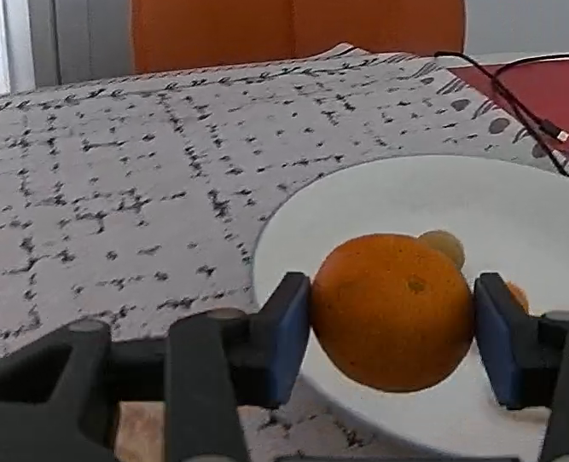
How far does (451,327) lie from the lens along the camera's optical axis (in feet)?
0.426

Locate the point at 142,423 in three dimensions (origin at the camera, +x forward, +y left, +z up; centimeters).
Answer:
(22.2, 5.4, -7.1)

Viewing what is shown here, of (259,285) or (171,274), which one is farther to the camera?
(171,274)

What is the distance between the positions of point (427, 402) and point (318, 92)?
1.012 ft

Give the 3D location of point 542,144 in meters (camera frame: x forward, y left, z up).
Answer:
(0.406, -0.176, 0.057)

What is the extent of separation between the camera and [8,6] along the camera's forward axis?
4.917 ft

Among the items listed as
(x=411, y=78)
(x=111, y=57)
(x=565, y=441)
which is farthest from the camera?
(x=111, y=57)

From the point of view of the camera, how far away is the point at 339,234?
30.5 centimetres

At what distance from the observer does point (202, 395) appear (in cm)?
8.2

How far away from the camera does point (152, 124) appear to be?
43.5 centimetres

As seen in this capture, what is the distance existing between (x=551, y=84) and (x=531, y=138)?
0.174 metres

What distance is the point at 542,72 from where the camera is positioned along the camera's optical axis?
1.928ft

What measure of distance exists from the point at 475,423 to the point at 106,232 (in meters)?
0.210

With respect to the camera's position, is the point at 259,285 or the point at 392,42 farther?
the point at 392,42

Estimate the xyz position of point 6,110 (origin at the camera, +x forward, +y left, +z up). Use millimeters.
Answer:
(458, 221, 85)

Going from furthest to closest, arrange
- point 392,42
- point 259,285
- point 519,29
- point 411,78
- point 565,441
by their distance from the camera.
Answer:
point 519,29, point 392,42, point 411,78, point 259,285, point 565,441

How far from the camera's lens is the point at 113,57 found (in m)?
1.678

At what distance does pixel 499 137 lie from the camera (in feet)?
1.438

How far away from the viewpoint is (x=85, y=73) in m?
1.670

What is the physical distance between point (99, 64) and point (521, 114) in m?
1.456

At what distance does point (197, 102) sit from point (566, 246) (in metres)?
0.290

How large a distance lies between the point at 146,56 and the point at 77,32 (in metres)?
1.078

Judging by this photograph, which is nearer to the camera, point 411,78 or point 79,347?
point 79,347
